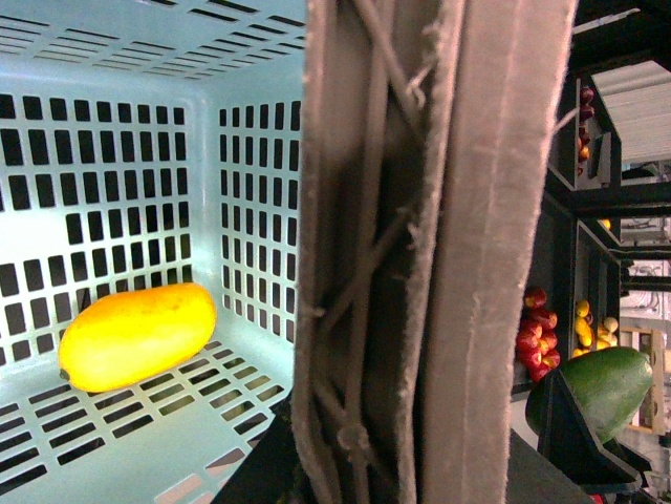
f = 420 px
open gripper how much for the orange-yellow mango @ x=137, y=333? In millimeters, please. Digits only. 62
